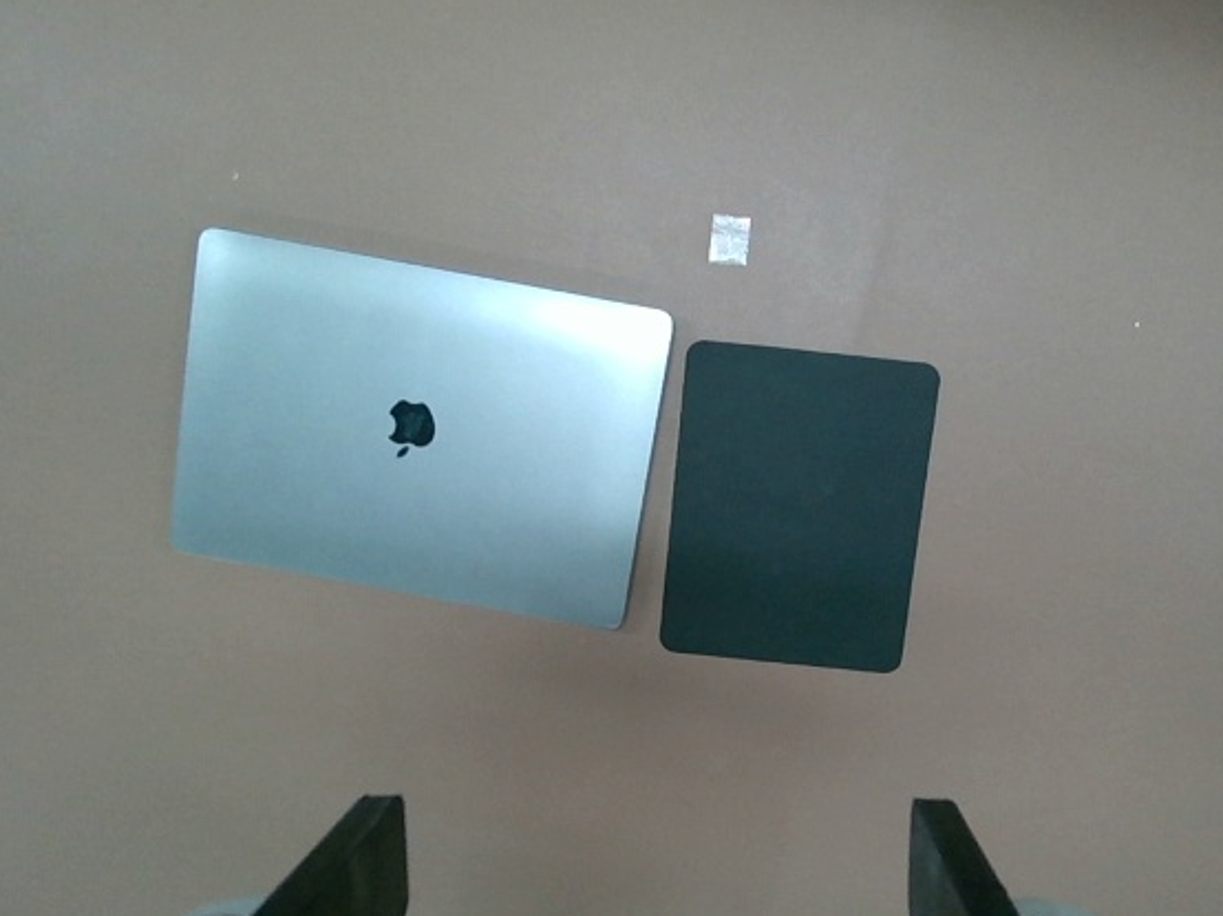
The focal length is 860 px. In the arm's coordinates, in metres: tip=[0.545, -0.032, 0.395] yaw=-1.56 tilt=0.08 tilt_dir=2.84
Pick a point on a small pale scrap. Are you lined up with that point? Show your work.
Small pale scrap: pixel (729, 230)
Where the gripper would land: (712, 490)
Error right in the image ~ 0.015 m
Error up in the image ~ 0.164 m
Image right, in the arm's axes = (cos(yaw), sin(yaw)) = (cos(-1.56), sin(-1.56)) = (0.011, -1.000)
Image up, in the arm's axes = (-sin(yaw), cos(yaw)) = (1.000, 0.011)
Move = error right * image right + error up * image up = 0.015 * (0.011, -1.000) + 0.164 * (1.000, 0.011) = (0.164, -0.013) m
New position = tip + move = (0.545, -0.032) + (0.164, -0.013) = (0.709, -0.045) m
Length of the move = sqrt(0.164**2 + (-0.013)**2) = 0.165 m
Lined up (within 0.02 m)? 0.165 >= 0.02, so no
